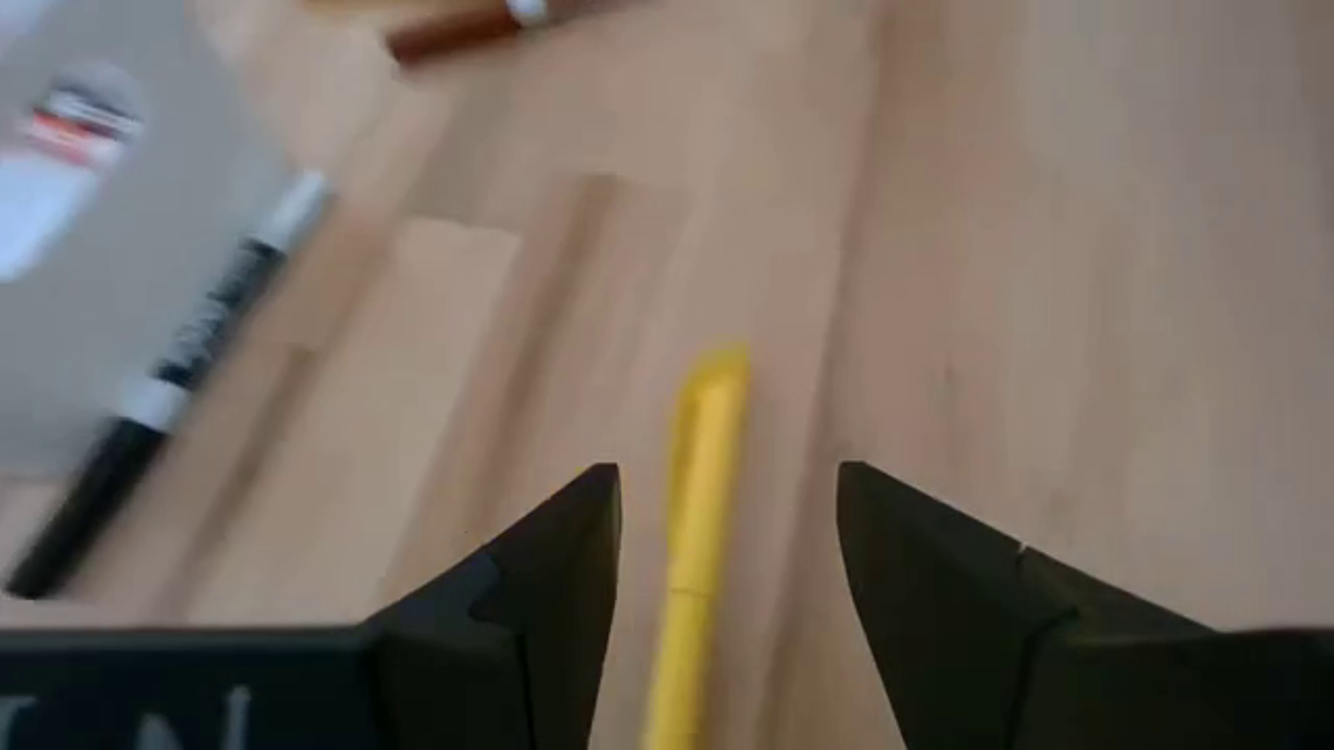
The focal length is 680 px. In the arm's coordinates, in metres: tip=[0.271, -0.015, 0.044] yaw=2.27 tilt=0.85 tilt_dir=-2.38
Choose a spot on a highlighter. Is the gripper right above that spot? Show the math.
Highlighter: pixel (699, 546)
Where the gripper would land: (733, 573)
Error right in the picture ≈ -0.007 m
Error up in the picture ≈ 0.004 m
Picture right, in the arm's axes = (cos(yaw), sin(yaw)) = (cos(2.27), sin(2.27)) = (-0.644, 0.765)
Picture up, in the arm's axes = (-sin(yaw), cos(yaw)) = (-0.765, -0.644)
Move = error right × picture right + error up × picture up = -0.007 × (-0.644, 0.765) + 0.004 × (-0.765, -0.644) = (0.001, -0.008) m
Target = tip + move = (0.271, -0.015) + (0.001, -0.008) = (0.272, -0.023) m
Length of the move = √(0.001² + (-0.008)²) = 0.008 m
Lined up (within 0.02 m)? 0.008 < 0.02, so yes
